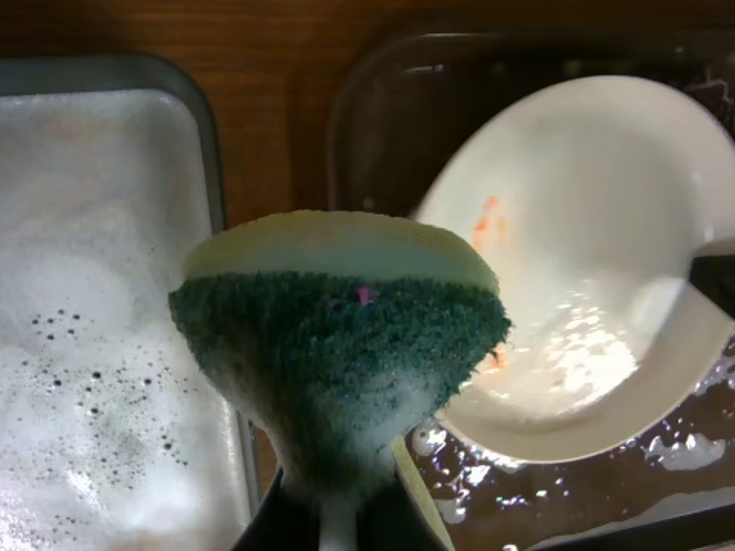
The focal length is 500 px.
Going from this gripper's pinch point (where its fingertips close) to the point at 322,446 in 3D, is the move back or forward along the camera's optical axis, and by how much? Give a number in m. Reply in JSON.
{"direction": "back", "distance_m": 0.024}

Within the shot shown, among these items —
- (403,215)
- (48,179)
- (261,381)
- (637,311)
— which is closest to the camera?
(261,381)

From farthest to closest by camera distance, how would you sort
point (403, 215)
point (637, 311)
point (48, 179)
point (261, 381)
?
point (637, 311)
point (403, 215)
point (48, 179)
point (261, 381)

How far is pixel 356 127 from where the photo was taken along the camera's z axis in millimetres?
212

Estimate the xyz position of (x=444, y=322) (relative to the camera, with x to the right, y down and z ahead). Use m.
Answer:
(0.011, 0.007, 0.074)

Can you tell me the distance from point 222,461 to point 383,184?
151mm

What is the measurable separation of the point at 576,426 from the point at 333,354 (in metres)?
0.239

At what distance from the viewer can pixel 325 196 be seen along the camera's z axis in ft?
0.716

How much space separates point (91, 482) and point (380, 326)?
217 mm

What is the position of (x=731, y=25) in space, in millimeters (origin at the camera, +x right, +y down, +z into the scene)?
(174, -120, 244)

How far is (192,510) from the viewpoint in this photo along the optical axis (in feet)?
0.776

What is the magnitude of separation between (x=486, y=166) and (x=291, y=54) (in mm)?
96

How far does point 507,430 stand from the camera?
0.256 meters

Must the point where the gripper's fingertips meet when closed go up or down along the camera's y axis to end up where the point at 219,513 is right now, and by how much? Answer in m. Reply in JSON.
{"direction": "down", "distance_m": 0.083}

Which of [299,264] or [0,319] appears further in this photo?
[0,319]

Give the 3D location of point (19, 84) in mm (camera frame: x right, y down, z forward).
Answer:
(-129, -71, 177)

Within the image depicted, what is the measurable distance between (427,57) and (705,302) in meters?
0.188

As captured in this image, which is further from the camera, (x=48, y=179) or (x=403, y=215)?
(x=403, y=215)

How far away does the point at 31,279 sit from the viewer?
0.638 feet

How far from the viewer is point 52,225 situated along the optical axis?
0.192 metres

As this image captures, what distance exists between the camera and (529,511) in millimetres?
290

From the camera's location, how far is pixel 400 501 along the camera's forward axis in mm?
66

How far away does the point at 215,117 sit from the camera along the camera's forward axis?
20.0cm

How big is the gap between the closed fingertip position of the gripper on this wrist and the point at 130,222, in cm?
14.9

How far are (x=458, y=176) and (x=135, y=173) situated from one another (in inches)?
5.31

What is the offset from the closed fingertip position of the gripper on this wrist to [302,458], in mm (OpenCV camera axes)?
(-4, -7, -23)

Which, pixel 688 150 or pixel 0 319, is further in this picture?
pixel 688 150
